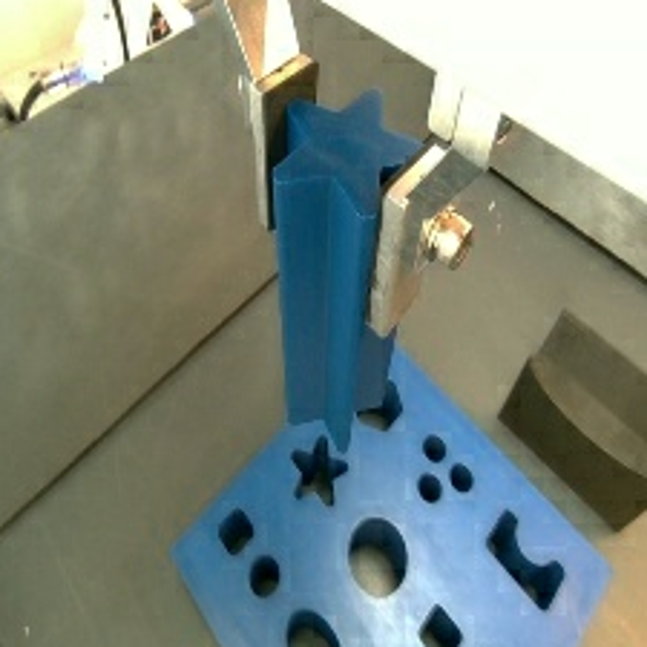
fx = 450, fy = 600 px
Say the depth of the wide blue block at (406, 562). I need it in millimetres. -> I'd estimate 330 millimetres.
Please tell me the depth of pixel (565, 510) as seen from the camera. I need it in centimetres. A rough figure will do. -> Approximately 40 centimetres.
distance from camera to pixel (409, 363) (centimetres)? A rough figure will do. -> That's 41 centimetres.
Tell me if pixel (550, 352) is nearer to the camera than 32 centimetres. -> No
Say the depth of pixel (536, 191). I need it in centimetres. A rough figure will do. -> Roughly 59 centimetres.
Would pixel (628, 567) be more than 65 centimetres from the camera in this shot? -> No
